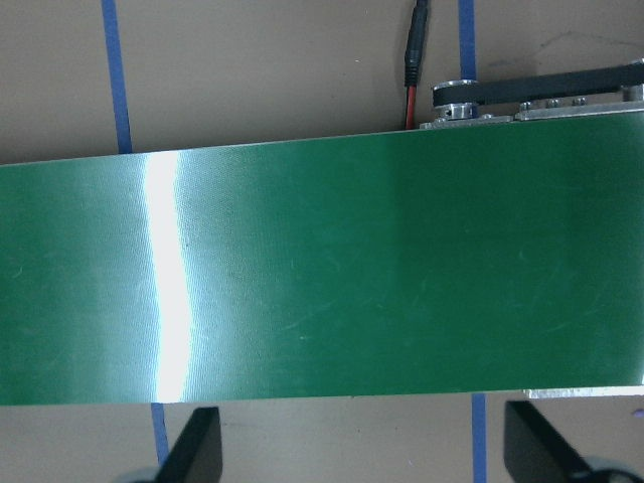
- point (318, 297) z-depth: 0.270 metres
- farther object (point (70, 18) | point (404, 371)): point (70, 18)
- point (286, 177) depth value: 0.261 metres
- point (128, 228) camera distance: 0.273 metres
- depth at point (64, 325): 0.283 metres
